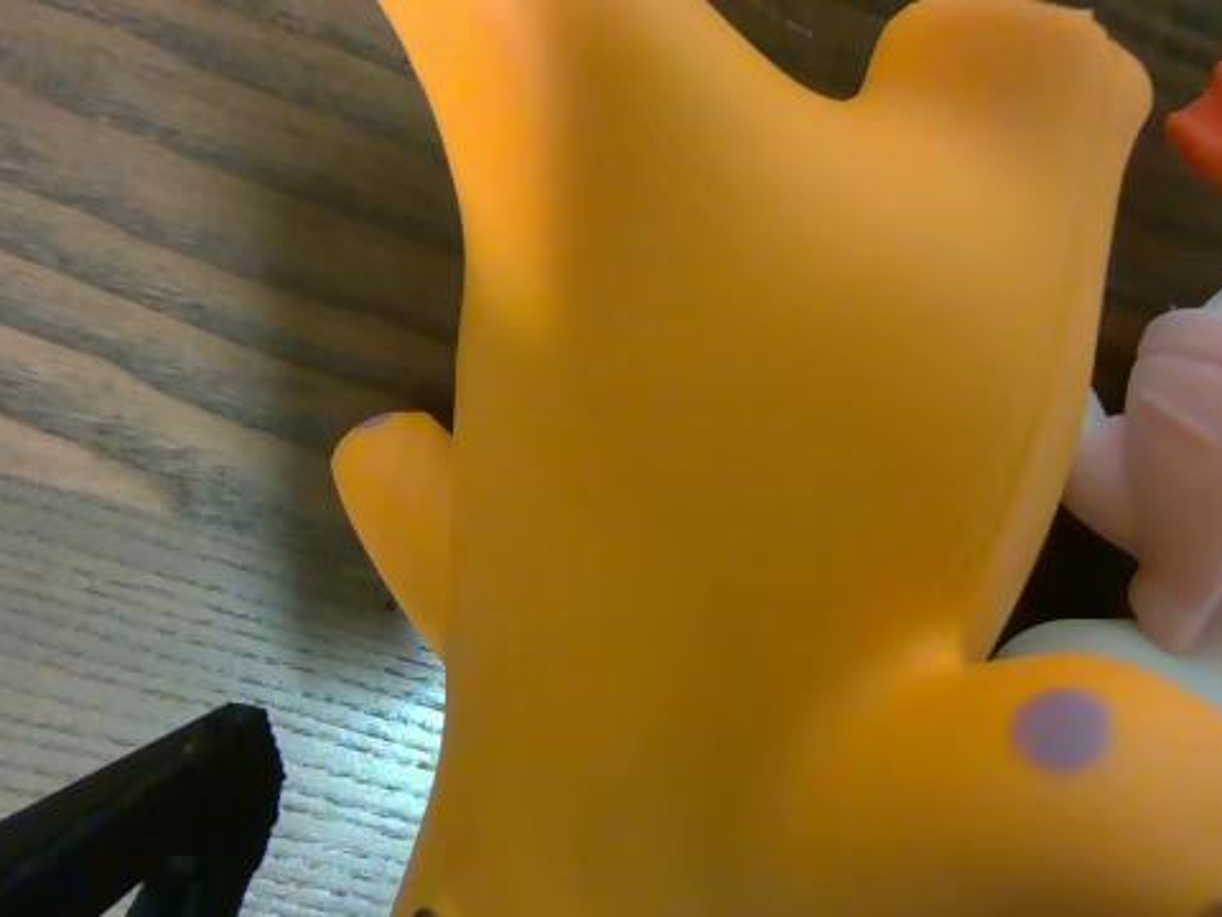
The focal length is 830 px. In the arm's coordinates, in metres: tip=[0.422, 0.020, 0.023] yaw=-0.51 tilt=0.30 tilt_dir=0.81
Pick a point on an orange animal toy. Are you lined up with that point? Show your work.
Orange animal toy: pixel (703, 546)
Going straight down, the gripper lands at: (647, 753)
Error right in the picture ≈ 0.004 m
Error up in the picture ≈ 0.029 m
Picture right, in the arm's axes = (cos(yaw), sin(yaw)) = (cos(-0.51), sin(-0.51)) = (0.873, -0.488)
Picture up, in the arm's axes = (-sin(yaw), cos(yaw)) = (0.488, 0.873)
Move = error right × picture right + error up × picture up = 0.004 × (0.873, -0.488) + 0.029 × (0.488, 0.873) = (0.018, 0.023) m
Goal = tip + move = (0.422, 0.020) + (0.018, 0.023) = (0.440, 0.043) m
Length of the move = √(0.018² + 0.023²) = 0.029 m
Lined up (within 0.02 m)? 0.029 ≥ 0.02, so no
